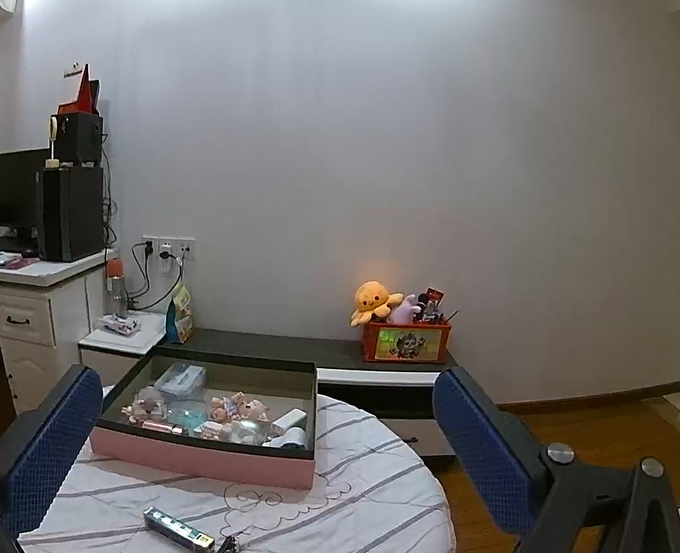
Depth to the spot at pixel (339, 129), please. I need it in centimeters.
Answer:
151
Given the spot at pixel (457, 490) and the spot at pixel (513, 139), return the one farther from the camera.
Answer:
spot at pixel (513, 139)
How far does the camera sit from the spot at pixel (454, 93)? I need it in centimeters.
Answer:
151
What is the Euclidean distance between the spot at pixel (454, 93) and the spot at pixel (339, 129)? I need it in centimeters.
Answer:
53
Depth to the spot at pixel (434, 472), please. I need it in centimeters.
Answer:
142
